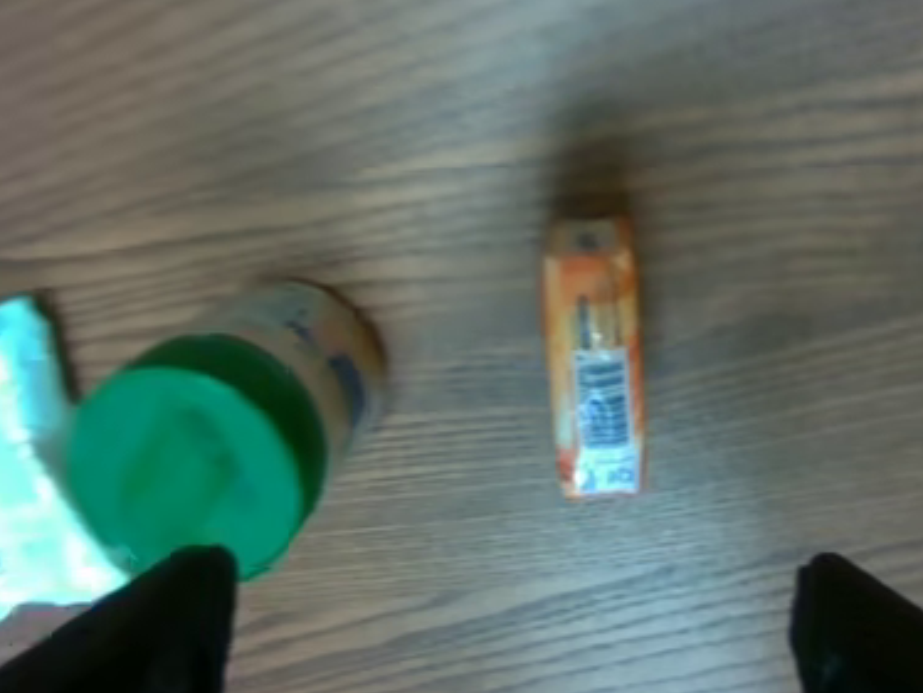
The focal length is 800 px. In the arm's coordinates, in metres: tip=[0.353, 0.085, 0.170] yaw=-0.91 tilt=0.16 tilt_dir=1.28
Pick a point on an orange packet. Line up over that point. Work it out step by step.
Orange packet: pixel (588, 262)
Spot straight below the gripper: (563, 293)
Error right in the image ≈ 0.006 m
Error up in the image ≈ 0.008 m
Image right, in the arm's axes = (cos(yaw), sin(yaw)) = (cos(-0.91), sin(-0.91)) = (0.614, -0.790)
Image up, in the arm's axes = (-sin(yaw), cos(yaw)) = (0.790, 0.614)
Move = error right * image right + error up * image up = 0.006 * (0.614, -0.790) + 0.008 * (0.790, 0.614) = (0.010, 0.000) m
Target = tip + move = (0.353, 0.085) + (0.010, 0.000) = (0.363, 0.085) m
Length of the move = sqrt(0.010^2 + 0.000^2) = 0.010 m
Lined up before the move (within 0.02 m)? 0.010 < 0.02, so yes
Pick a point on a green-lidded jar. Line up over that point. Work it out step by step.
Green-lidded jar: pixel (215, 435)
Spot straight below the gripper: (563, 293)
Error right in the image ≈ -0.086 m
Error up in the image ≈ -0.032 m
Image right, in the arm's axes = (cos(yaw), sin(yaw)) = (cos(-0.91), sin(-0.91)) = (0.614, -0.790)
Image up, in the arm's axes = (-sin(yaw), cos(yaw)) = (0.790, 0.614)
Move = error right * image right + error up * image up = -0.086 * (0.614, -0.790) + (-0.032) * (0.790, 0.614) = (-0.078, 0.048) m
Target = tip + move = (0.353, 0.085) + (-0.078, 0.048) = (0.275, 0.133) m
Length of the move = sqrt((-0.078)^2 + 0.048^2) = 0.092 m
Lined up before the move (within 0.02 m)? 0.092 >= 0.02, so no
